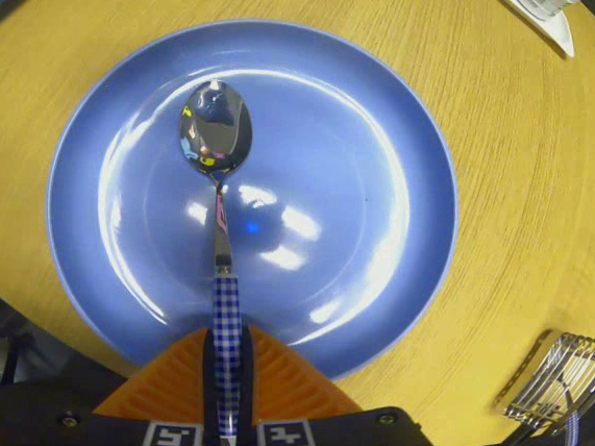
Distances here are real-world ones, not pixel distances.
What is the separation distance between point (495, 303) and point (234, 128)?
0.708ft

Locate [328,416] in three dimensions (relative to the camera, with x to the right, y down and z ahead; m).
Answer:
(0.012, 0.063, 0.083)

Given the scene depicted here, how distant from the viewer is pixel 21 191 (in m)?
0.150

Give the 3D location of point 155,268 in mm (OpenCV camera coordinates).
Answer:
(-70, 27, 159)

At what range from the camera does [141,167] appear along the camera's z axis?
15.6 centimetres

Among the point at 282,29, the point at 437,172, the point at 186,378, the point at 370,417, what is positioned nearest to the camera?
the point at 370,417

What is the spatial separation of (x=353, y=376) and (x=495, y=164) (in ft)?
0.599

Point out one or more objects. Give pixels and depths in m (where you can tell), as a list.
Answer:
- round wooden table [494,153]: 0.209 m
- blue plate [367,123]: 0.178 m
- metal spoon [215,128]: 0.150 m
- wire cutlery holder [565,379]

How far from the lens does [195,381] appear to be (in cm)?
9.8

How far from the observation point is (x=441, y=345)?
0.652 ft

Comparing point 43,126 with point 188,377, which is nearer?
point 188,377

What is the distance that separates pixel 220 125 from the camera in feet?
0.495

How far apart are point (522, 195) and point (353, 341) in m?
0.171

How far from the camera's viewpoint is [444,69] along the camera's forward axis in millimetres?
203

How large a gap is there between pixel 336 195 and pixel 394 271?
2.24 inches

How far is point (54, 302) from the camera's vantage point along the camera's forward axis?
0.154 metres

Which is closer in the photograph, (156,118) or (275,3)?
(156,118)

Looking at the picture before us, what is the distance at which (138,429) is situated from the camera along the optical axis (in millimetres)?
62
